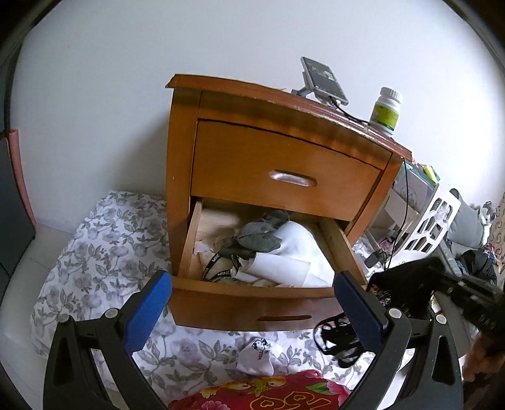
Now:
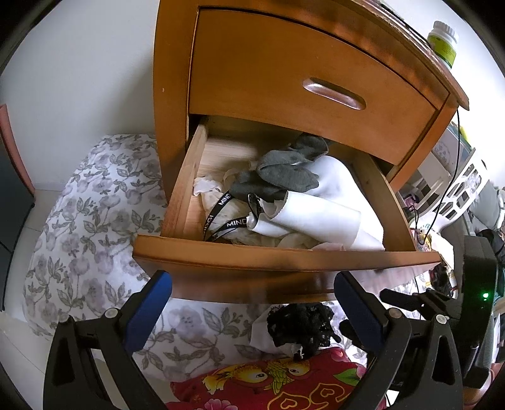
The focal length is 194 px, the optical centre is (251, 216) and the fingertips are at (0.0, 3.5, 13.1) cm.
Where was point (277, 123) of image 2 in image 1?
[253, 203]
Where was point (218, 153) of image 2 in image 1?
[210, 221]
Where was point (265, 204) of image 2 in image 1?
[243, 261]
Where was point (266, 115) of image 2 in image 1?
[245, 198]
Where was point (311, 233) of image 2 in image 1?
[273, 279]
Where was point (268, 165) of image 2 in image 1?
[244, 235]
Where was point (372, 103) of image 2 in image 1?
[322, 180]
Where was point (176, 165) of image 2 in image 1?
[180, 231]
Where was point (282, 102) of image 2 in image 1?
[255, 188]
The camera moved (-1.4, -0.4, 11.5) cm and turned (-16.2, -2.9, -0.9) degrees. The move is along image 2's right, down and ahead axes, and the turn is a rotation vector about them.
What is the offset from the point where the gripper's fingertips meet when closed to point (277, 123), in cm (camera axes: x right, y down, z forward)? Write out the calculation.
Match in image 1: (253, 203)
Lens distortion: too large to triangulate
Estimated depth ≈ 24.3 cm
Right of the camera ≈ 3.6 cm
Down from the camera ≈ -12.8 cm
Offset = (right, down, depth) - fingertips = (3.6, -12.8, 24.3) - (0.0, 3.5, 13.1) = (3.6, -16.3, 11.2) cm
Between the fingers? no
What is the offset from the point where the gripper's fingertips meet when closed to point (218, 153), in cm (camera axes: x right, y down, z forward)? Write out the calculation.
Match in image 1: (210, 221)
Lens distortion: too large to triangulate
Estimated depth ≈ 33.6 cm
Right of the camera ≈ -6.1 cm
Down from the camera ≈ -11.6 cm
Offset = (right, down, depth) - fingertips = (-6.1, -11.6, 33.6) - (0.0, 3.5, 13.1) = (-6.1, -15.1, 20.5) cm
Between the fingers? no
